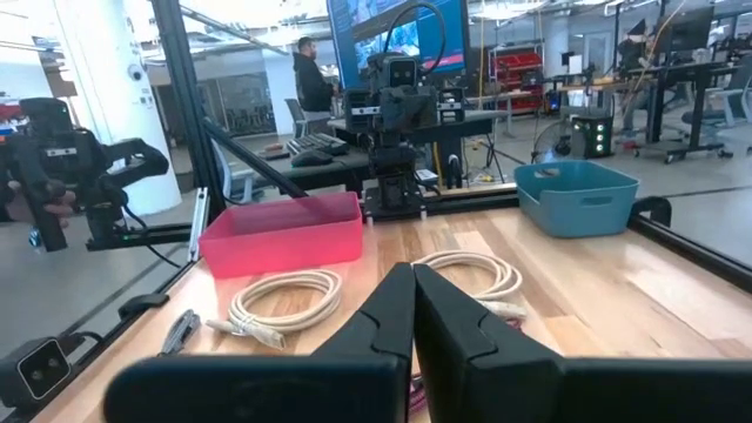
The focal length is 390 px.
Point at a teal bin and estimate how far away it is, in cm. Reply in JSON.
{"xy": [578, 194], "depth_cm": 56.1}
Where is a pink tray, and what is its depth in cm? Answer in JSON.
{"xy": [290, 234], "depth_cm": 57.9}
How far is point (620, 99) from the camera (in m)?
4.925
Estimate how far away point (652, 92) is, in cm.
445.0
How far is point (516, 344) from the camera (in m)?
0.062
